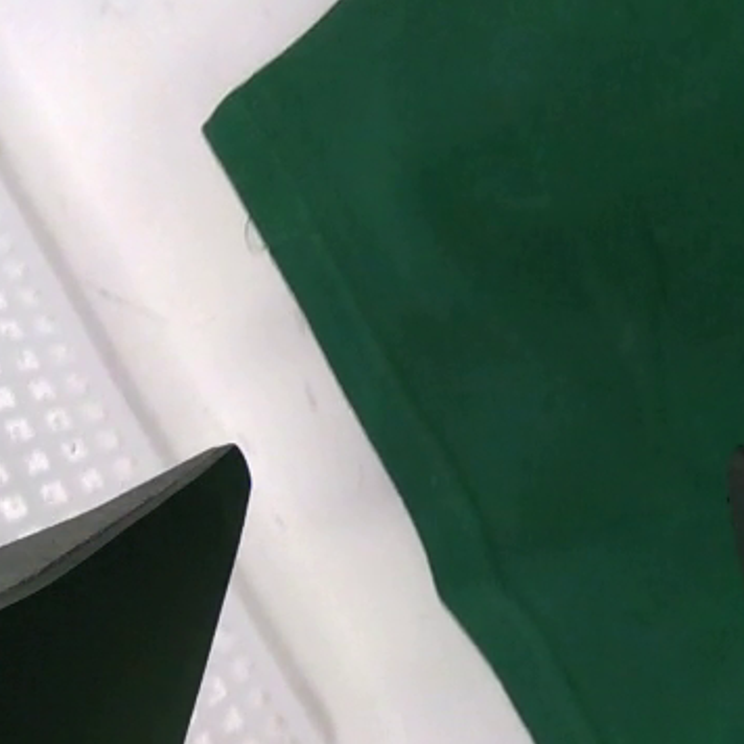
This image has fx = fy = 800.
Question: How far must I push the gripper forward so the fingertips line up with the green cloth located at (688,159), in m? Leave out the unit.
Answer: 0.06

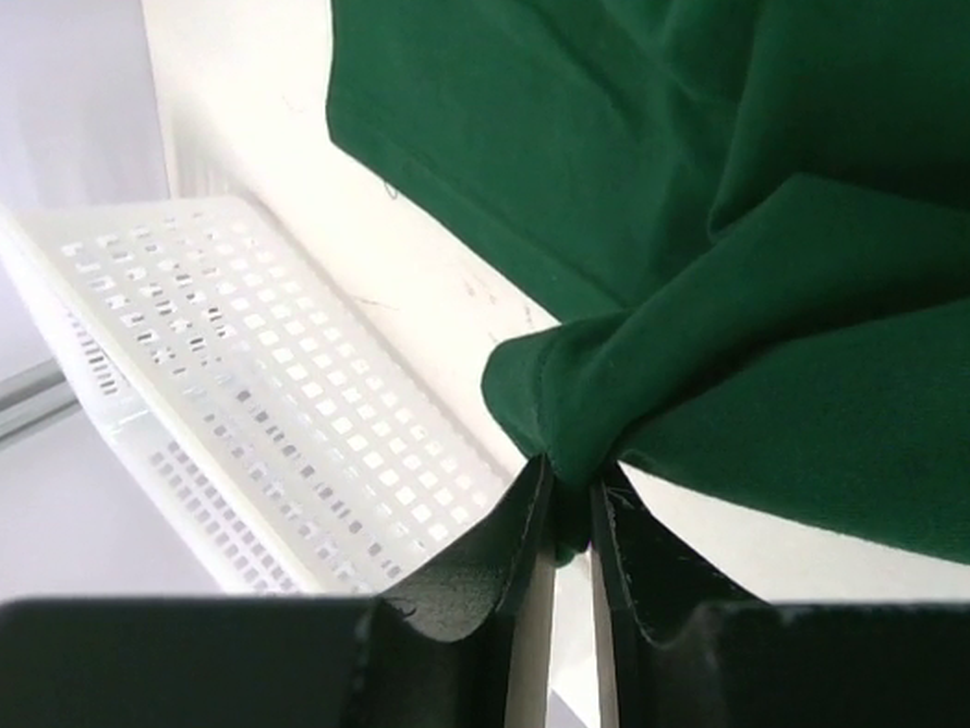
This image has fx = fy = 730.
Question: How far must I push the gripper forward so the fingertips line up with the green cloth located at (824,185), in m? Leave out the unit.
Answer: 0.05

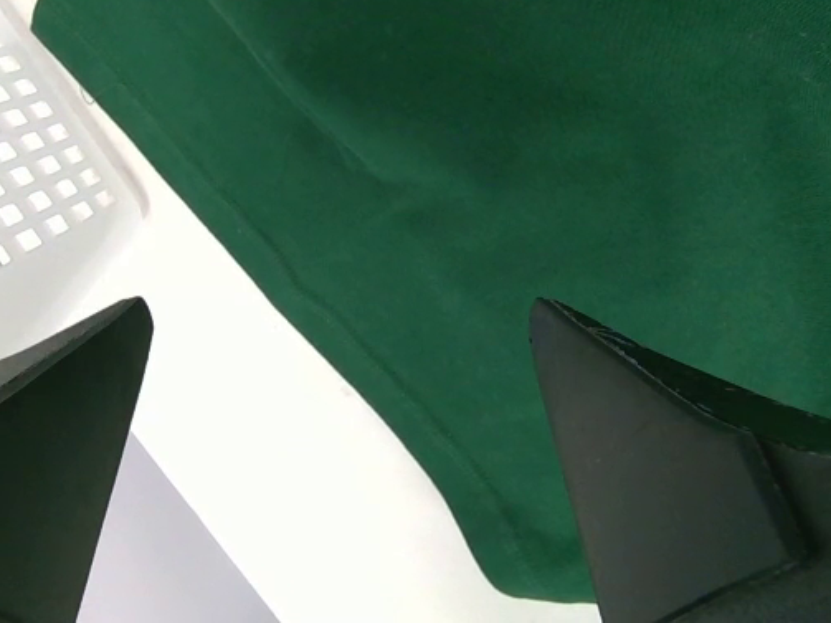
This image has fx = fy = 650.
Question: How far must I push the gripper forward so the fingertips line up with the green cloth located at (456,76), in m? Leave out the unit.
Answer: 0.06

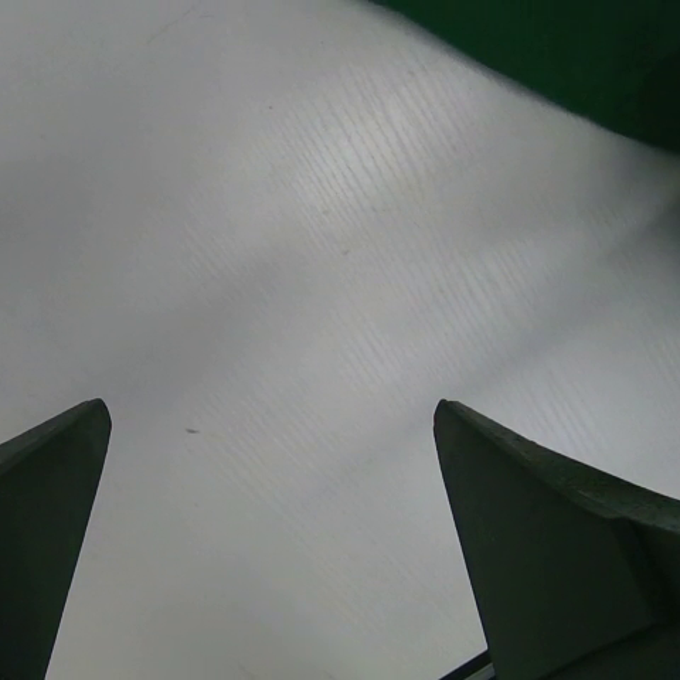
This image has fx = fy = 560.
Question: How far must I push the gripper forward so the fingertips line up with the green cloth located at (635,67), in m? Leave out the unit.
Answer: 0.21

